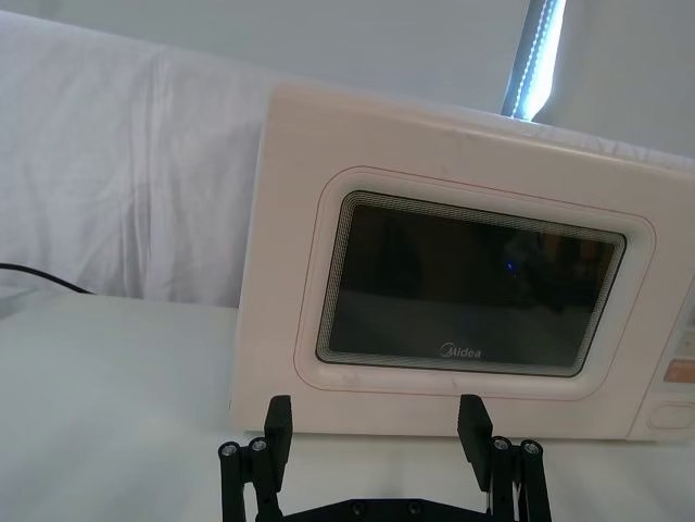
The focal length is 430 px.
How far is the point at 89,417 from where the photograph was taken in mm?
316

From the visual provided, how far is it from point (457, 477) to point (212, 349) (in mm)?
264

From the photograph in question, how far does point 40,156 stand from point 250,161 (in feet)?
0.835

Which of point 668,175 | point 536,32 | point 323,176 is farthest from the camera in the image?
point 536,32

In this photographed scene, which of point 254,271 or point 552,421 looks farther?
point 552,421

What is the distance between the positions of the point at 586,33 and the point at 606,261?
0.707 m

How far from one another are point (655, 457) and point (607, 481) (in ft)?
0.265

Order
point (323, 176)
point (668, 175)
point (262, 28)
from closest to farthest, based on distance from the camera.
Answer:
1. point (323, 176)
2. point (668, 175)
3. point (262, 28)

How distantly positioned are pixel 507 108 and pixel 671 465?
680 millimetres

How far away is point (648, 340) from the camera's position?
1.162 feet

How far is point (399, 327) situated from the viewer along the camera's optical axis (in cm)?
31.4

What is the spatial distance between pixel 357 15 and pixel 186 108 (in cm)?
39.5

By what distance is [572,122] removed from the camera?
86.7cm

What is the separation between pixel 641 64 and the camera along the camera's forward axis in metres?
0.848

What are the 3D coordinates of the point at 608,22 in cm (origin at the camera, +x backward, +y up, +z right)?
(-82.0, 45.7, 49.6)

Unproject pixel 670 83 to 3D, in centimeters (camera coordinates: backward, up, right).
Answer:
(-86.4, 35.8, 64.8)

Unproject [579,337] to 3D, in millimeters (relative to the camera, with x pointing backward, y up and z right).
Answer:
(-351, -64, 187)

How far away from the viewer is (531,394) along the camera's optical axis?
1.147 feet

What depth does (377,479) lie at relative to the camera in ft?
0.991

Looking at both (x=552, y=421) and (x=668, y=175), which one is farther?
(x=552, y=421)

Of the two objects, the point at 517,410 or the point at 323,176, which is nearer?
the point at 323,176

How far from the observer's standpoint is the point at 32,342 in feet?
1.312

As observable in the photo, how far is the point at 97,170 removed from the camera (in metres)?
0.544
